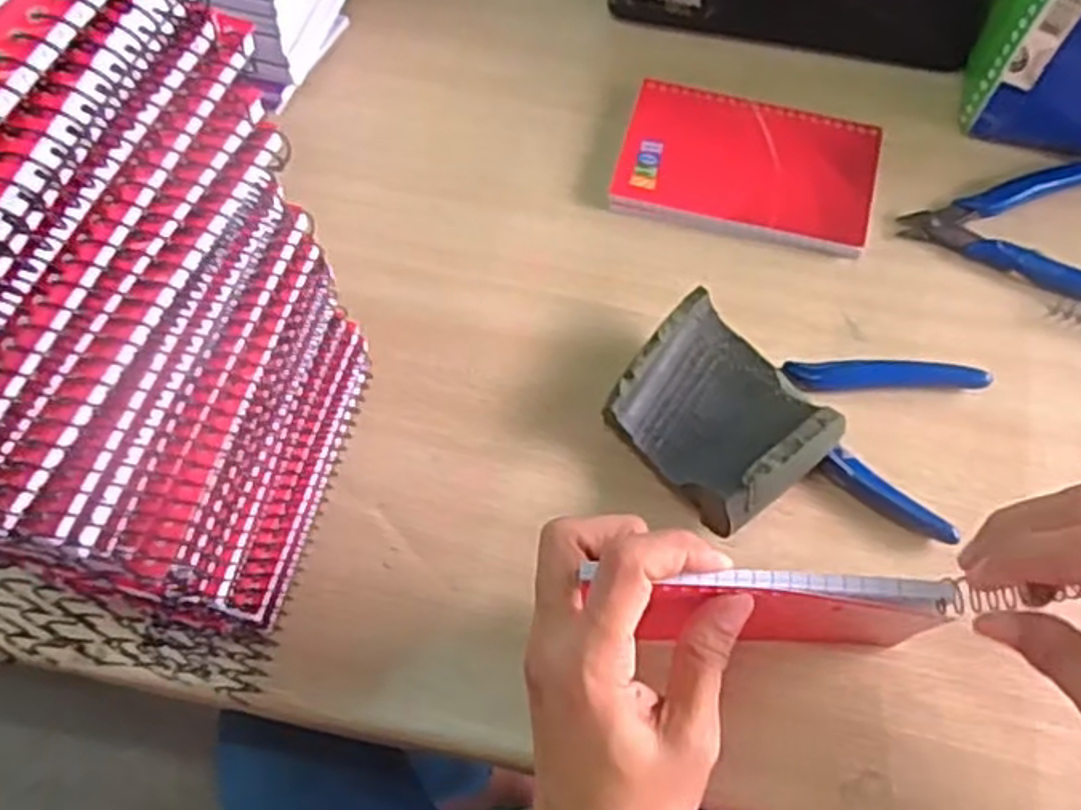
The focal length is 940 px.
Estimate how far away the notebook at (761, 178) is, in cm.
48.2
